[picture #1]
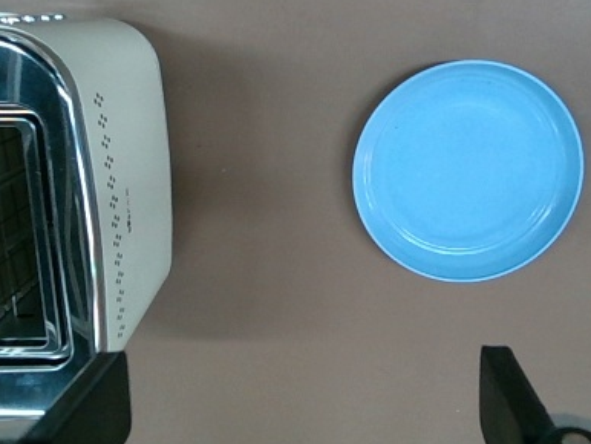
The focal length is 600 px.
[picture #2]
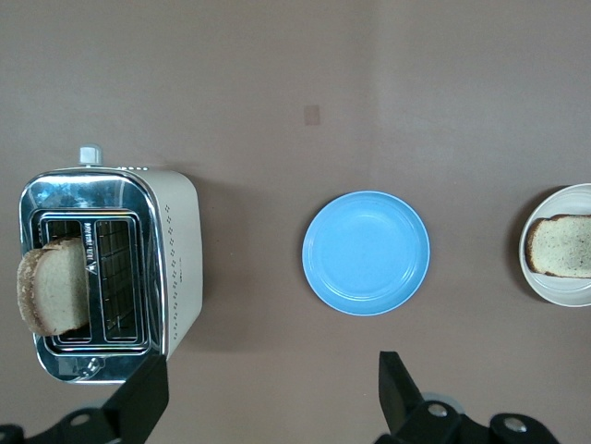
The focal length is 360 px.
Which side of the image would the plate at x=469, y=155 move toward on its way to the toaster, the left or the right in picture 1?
left
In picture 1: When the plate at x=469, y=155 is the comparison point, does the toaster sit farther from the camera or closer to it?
closer
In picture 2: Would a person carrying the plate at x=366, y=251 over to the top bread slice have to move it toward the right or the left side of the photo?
left
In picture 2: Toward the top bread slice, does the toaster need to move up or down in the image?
down
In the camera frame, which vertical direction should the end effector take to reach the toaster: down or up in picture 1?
up
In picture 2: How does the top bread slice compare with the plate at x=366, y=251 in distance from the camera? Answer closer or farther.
closer
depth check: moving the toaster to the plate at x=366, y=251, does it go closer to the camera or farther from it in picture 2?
farther
